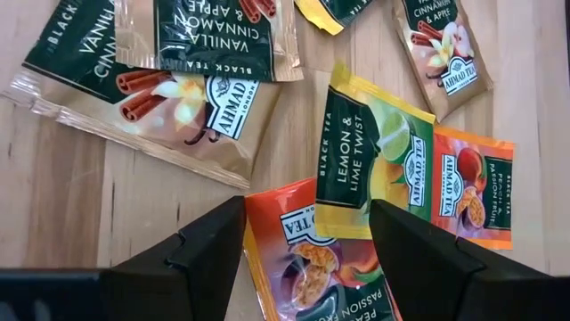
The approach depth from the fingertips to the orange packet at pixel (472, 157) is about 0.061 metres.
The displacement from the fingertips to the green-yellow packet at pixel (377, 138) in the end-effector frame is 0.029 metres to the right, 0.022 metres up and 0.025 metres forward.
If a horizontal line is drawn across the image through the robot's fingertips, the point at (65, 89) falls above it.
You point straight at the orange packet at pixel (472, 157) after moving 0.097 metres to the right and 0.002 metres up.
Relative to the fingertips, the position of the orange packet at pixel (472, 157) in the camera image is higher.
